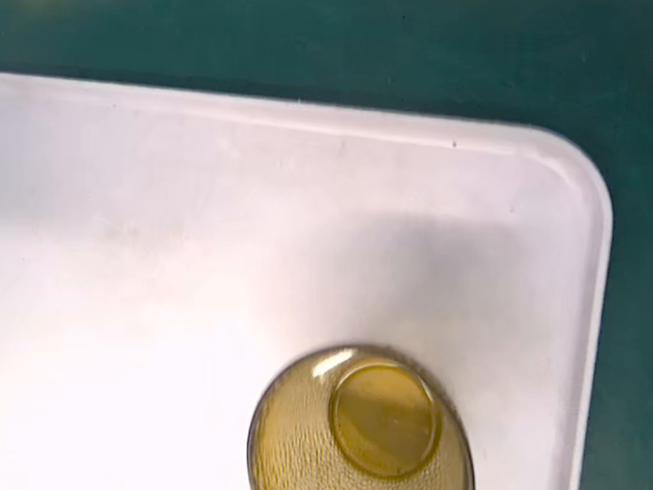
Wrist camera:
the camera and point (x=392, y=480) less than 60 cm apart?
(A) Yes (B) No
(A)
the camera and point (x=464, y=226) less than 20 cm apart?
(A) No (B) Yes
(A)
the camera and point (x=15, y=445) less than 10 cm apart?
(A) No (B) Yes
(A)
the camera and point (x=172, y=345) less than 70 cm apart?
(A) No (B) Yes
(B)
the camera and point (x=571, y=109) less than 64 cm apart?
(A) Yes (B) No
(A)
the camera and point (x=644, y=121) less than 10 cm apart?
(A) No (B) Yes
(A)
